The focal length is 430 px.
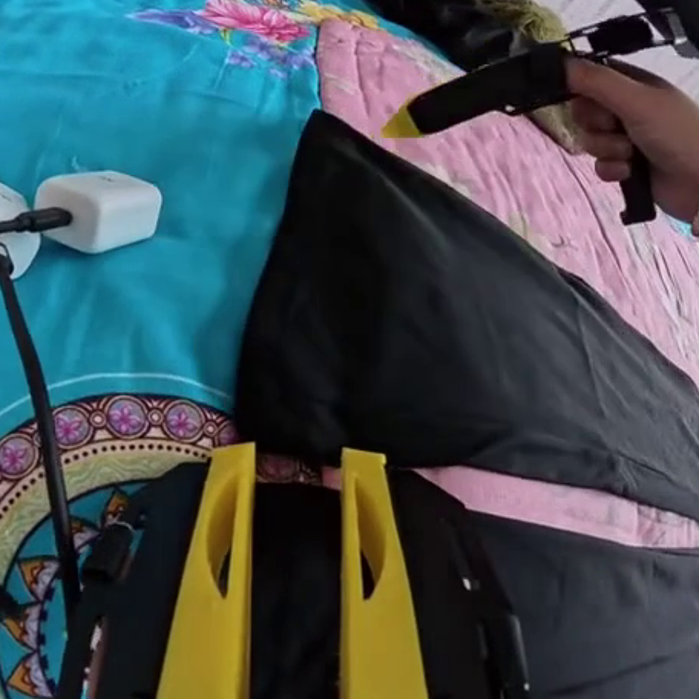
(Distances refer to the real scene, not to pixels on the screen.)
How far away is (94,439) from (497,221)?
0.35 m

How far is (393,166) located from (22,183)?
10.22 inches

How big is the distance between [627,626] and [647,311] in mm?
418

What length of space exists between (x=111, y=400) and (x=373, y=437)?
0.382 ft

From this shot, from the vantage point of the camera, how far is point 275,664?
127mm

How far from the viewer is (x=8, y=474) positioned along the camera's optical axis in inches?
5.13

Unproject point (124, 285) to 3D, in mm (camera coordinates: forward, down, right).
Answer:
(199, -36, -110)

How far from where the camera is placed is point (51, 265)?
188mm

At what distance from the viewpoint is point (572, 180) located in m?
0.58

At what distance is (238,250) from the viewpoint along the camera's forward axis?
0.807 ft

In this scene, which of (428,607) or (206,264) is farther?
(206,264)

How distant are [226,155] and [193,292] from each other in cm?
12.8

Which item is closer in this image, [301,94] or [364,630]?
[364,630]

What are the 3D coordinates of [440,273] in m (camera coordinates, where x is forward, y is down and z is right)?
(0.291, -0.052, 0.061)

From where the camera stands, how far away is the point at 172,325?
197 millimetres

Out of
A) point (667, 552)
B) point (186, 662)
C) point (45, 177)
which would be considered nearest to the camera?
point (186, 662)

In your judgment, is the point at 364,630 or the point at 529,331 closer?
the point at 364,630

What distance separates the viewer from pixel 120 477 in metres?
0.15

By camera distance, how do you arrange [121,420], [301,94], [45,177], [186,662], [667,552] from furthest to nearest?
1. [301,94]
2. [667,552]
3. [45,177]
4. [121,420]
5. [186,662]

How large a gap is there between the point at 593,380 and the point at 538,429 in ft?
0.39

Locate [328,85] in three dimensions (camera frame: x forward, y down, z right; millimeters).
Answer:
(394, -263, -15)

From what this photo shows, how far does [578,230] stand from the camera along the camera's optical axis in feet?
1.59

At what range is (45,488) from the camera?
133mm
